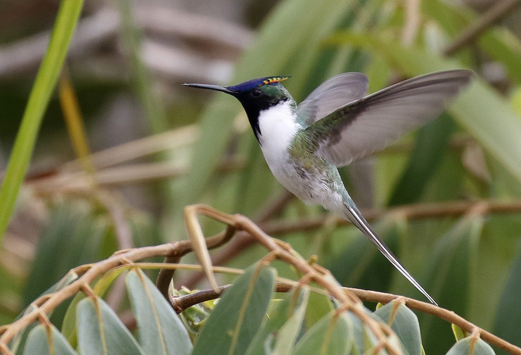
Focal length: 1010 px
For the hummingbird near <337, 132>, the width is 8.1 cm.
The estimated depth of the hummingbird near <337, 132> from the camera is 28.7 cm.
